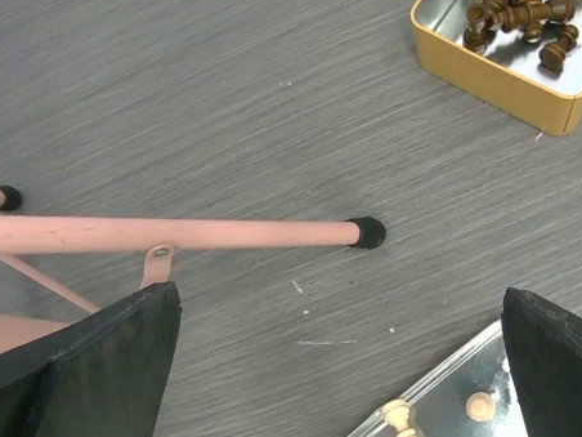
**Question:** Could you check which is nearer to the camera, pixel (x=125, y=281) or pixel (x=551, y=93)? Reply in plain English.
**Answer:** Between pixel (x=551, y=93) and pixel (x=125, y=281), the nearer to the camera turns out to be pixel (x=551, y=93).

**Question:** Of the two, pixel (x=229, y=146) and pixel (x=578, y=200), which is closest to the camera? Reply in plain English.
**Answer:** Of pixel (x=229, y=146) and pixel (x=578, y=200), the camera is closer to pixel (x=578, y=200).

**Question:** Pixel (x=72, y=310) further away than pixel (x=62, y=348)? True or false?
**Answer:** true

